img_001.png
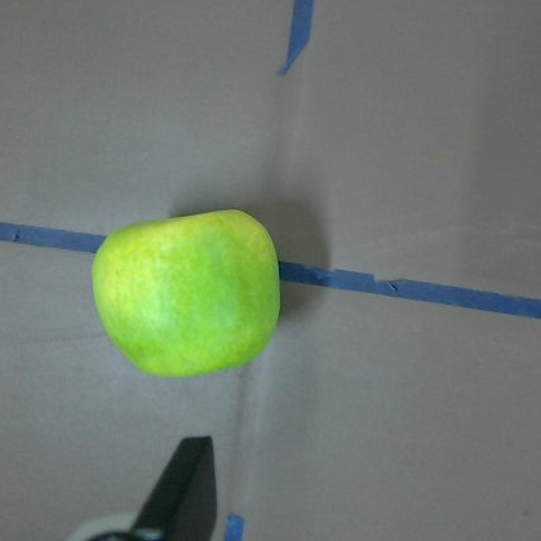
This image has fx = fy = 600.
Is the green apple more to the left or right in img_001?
left
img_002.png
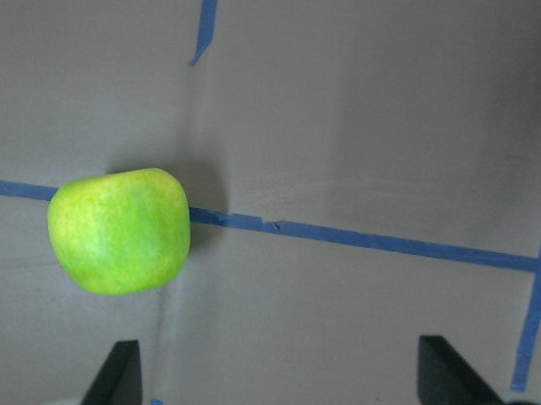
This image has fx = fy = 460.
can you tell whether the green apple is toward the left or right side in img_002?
left
